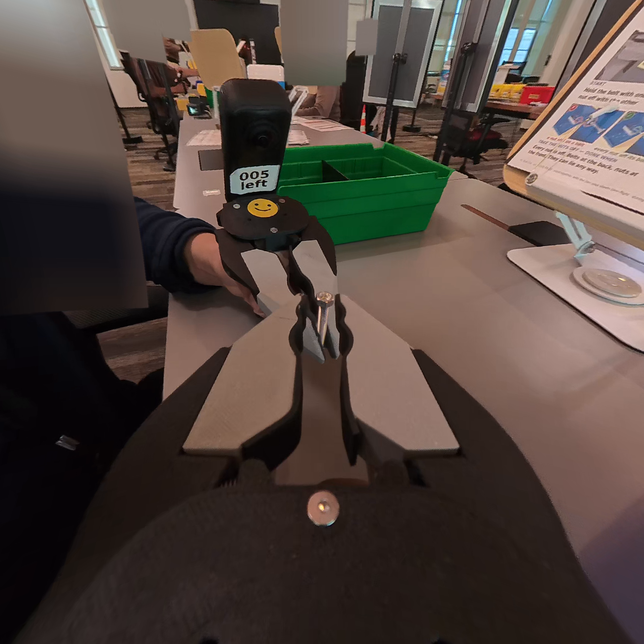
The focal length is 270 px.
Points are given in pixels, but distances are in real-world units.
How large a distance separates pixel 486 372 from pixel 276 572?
0.927 feet

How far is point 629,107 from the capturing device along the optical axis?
283mm

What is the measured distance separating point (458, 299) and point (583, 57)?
2.460 ft

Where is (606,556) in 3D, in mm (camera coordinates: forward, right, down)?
(167, 176, 145)

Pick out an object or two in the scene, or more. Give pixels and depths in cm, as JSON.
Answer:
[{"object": "green divided bin", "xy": [366, 205], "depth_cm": 40.8}, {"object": "white stand", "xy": [550, 272], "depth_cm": 39.6}, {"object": "nut", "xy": [324, 297], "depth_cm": 16.2}, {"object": "bolt", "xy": [323, 320], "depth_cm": 16.8}]

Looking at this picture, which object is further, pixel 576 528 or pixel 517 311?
pixel 517 311

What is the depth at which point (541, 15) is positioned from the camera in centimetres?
487.4

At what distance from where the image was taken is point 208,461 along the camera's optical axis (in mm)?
61

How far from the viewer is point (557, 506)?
0.19 meters

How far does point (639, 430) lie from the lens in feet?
0.74

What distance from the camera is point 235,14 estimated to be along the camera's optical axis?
442.9 cm

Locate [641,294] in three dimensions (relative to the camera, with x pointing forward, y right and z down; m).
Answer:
(0.354, 0.419, -0.035)

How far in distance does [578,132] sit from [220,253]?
0.43m

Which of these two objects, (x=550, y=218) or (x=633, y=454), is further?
(x=550, y=218)

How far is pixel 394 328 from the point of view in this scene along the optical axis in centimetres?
31.0

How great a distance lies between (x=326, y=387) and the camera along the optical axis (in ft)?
0.82

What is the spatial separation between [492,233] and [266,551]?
1.920ft

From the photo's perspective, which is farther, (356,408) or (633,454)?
(633,454)
